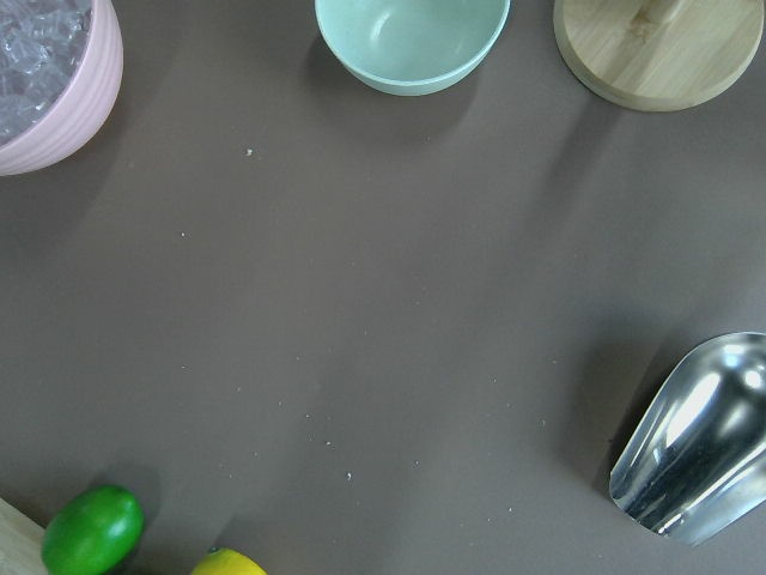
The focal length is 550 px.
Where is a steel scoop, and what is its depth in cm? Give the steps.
Pixel: (689, 470)
Edge pixels: (687, 355), (687, 543)
Size in the image = 543 − 355 = 188 px
Physical size ≈ 12.2 cm
Depth = focal length × physical size / size in the image = 550 × 12.2 / 188 = 35.7 cm
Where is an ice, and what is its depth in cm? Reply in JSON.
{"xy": [43, 32], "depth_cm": 39.4}
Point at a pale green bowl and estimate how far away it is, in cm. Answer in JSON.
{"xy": [405, 47], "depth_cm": 42.9}
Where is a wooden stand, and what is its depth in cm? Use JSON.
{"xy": [648, 54], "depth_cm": 40.5}
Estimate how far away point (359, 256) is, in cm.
41.6
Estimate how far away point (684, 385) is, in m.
0.358
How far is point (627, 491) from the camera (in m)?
0.369
